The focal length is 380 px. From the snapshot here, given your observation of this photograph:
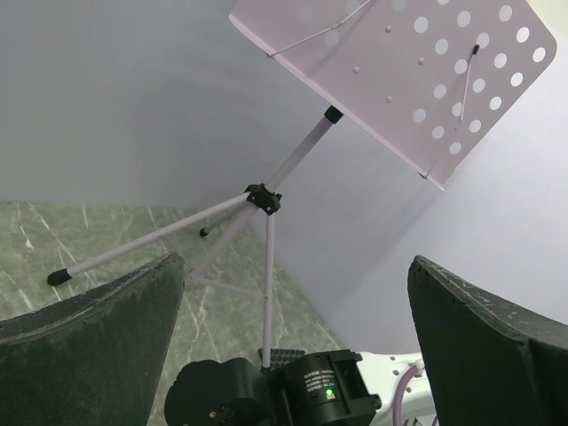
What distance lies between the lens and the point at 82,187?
0.699 metres

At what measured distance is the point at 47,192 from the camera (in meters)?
0.658

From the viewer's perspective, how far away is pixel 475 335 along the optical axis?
0.280 feet

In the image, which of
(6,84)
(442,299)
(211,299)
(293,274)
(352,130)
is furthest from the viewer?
(293,274)

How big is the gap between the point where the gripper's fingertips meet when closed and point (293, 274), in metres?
0.954

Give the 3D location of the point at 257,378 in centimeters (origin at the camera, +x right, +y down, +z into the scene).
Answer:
(-2.1, 13.6, 31.5)

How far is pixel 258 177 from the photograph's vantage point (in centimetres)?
107.4

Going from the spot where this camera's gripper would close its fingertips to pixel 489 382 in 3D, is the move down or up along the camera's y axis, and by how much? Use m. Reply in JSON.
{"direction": "down", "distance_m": 0.018}

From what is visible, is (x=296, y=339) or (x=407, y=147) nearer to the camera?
(x=407, y=147)

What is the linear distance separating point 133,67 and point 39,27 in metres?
0.134

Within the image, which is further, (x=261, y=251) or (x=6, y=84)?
(x=261, y=251)

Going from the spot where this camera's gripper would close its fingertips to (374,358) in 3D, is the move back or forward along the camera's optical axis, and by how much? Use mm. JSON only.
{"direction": "forward", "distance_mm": 216}

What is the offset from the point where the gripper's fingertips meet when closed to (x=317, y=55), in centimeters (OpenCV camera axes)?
(3.9, -22.3, 34.7)

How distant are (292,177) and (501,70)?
652 millimetres

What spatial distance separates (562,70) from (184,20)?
0.811 metres

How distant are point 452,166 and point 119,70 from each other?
53.0 cm

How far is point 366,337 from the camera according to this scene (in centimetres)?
98.4

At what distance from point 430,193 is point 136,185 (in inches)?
26.38

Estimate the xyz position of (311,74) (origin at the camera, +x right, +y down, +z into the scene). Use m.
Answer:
(0.037, -0.184, 0.507)

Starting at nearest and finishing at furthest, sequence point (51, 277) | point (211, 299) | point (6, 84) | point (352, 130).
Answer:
1. point (6, 84)
2. point (51, 277)
3. point (211, 299)
4. point (352, 130)

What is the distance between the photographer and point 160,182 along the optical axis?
0.827 m

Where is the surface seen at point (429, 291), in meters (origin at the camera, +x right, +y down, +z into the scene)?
(0.046, 0.025, 0.118)

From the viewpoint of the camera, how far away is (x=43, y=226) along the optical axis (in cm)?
62.9

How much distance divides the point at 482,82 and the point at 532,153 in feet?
1.352

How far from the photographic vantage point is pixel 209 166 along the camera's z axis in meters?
0.903

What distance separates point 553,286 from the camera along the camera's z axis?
2.653ft

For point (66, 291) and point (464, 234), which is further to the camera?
point (464, 234)
